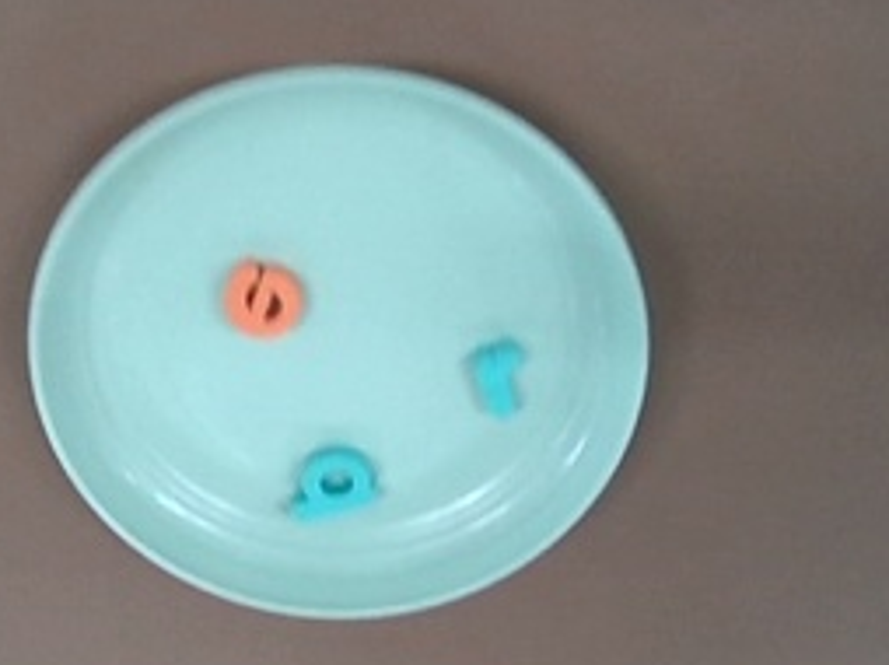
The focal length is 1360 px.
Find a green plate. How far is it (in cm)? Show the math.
Position in the image: (180, 208)
Edges: (29, 343), (649, 343)
Apparent size = 649 − 29 = 620 px
True size ≈ 19.8 cm
Distance = focal length × true size ÷ apparent size = 1360 × 19.8 ÷ 620 = 43.4 cm
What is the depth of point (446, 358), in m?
0.46
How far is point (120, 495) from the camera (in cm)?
47.5
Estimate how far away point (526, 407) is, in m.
0.46
